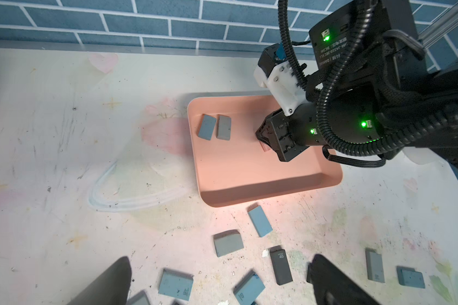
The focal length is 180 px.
Asked to hand over the right-hand one of the two as seen in the picture, which would you give, the blue-grey eraser at pixel (176, 283) or the grey-blue eraser at pixel (260, 221)? -> the grey-blue eraser
Is the grey-blue eraser at pixel (260, 221) inside a full-height crop that spans from the image's left edge to the gripper? -> no
Which is safer from a crop that removes the bottom part of the photo, the grey-blue eraser at pixel (260, 221) or the blue-grey eraser at pixel (176, 283)? -> the grey-blue eraser
